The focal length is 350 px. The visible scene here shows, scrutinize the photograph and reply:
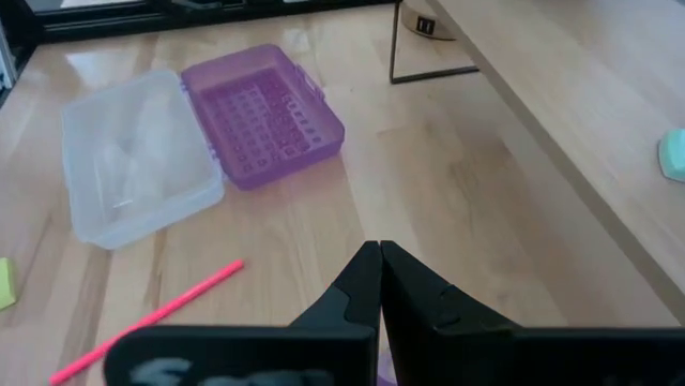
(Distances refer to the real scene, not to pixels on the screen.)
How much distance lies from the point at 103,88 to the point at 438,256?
0.482 meters

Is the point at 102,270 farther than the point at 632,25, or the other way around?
the point at 102,270

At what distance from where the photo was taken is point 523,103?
217mm

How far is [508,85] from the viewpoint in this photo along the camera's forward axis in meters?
0.228

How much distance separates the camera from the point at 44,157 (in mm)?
391

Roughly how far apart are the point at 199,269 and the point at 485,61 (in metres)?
0.288

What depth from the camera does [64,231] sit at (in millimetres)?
332

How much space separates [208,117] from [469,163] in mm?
314

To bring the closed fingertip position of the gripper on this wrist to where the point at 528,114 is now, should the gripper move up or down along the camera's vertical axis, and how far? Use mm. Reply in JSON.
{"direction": "up", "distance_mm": 68}

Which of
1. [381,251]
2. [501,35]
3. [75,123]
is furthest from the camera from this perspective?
[75,123]

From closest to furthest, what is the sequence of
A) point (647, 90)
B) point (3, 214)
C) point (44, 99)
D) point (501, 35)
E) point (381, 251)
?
point (381, 251), point (647, 90), point (501, 35), point (3, 214), point (44, 99)

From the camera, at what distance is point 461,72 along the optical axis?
1.548 feet

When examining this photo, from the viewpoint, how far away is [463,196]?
0.350 m

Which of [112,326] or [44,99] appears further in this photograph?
[44,99]

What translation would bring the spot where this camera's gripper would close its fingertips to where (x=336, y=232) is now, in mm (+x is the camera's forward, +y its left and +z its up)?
(218, 18, -17)

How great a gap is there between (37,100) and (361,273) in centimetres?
57.2

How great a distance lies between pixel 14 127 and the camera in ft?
1.385

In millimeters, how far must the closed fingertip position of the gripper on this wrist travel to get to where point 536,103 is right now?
171

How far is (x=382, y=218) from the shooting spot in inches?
13.22

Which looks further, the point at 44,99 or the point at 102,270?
the point at 44,99

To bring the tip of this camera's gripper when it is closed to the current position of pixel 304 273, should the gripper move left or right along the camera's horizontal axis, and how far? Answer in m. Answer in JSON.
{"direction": "left", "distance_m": 0.046}

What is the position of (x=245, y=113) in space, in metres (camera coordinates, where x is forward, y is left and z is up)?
(0.425, 0.122, 0.100)

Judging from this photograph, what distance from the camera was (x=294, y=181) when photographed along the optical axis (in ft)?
1.195

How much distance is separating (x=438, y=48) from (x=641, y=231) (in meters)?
0.418

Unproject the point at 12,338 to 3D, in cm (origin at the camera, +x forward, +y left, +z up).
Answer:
(27.4, 26.5, -11.5)

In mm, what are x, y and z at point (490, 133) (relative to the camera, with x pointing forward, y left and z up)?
(403, -171, 71)

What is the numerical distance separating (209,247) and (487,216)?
0.876ft
